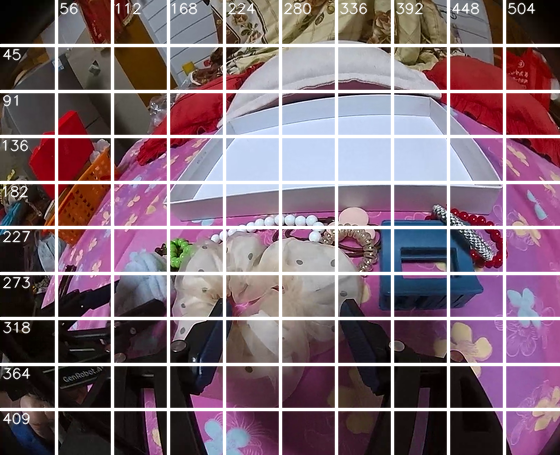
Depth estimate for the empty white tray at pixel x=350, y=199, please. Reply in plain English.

I'd estimate 0.157 metres.

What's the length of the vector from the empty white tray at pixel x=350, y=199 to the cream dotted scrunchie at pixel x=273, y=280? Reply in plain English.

approx 0.085 metres

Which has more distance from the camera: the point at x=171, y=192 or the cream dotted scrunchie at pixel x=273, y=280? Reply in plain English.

Farther: the point at x=171, y=192

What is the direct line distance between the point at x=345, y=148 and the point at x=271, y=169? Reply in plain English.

roughly 0.089 metres

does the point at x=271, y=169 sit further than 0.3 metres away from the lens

No

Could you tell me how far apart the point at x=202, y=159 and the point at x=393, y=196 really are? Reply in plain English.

About 0.247 metres, straight-line.

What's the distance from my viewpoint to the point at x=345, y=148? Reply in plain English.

0.219 metres or so.

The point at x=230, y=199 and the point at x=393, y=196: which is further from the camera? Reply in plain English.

Farther: the point at x=230, y=199

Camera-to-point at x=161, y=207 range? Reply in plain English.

Around 0.276 metres.

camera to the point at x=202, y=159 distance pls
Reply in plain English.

That's 0.269 metres.

